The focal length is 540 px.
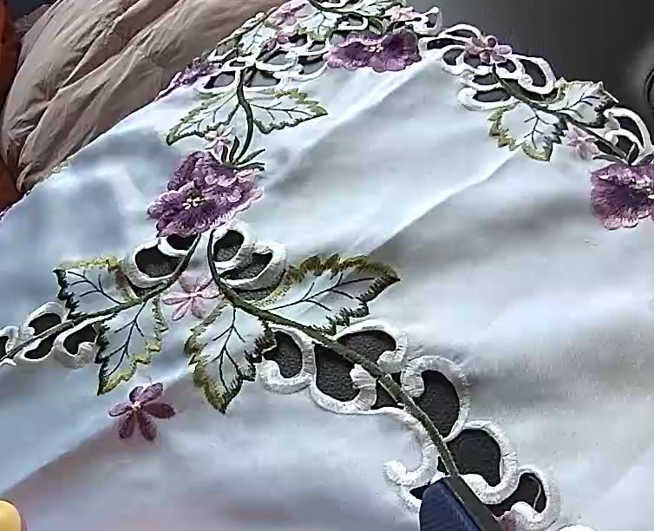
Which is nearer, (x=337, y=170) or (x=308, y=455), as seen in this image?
(x=308, y=455)

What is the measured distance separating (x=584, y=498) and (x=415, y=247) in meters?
0.125

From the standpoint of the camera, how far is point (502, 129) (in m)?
0.264

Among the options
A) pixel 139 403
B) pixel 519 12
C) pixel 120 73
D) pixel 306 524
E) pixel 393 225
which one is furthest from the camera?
pixel 120 73

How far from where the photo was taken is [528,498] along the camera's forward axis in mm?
161

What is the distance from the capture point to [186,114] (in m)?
0.332

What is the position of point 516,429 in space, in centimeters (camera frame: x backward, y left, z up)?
(-17.7, -7.0, -5.5)

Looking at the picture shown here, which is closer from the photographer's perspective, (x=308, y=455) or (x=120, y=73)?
(x=308, y=455)

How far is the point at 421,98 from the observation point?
0.952 ft

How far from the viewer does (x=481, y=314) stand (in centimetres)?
20.7

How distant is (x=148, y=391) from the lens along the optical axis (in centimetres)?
21.7

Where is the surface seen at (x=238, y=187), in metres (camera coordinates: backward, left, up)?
(-0.281, 0.046, 0.042)

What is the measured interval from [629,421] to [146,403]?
0.196 m

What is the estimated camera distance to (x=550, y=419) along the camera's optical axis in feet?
0.577

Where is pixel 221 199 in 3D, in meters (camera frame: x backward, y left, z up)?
(-0.279, 0.055, 0.036)

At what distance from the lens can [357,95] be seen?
0.995ft

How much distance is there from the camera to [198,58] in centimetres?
41.3

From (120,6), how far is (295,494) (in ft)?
1.503

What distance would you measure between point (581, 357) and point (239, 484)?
0.457 feet

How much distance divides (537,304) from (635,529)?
95mm

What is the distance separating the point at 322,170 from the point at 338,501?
163mm

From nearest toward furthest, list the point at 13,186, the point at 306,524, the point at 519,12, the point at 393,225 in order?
the point at 306,524
the point at 393,225
the point at 519,12
the point at 13,186
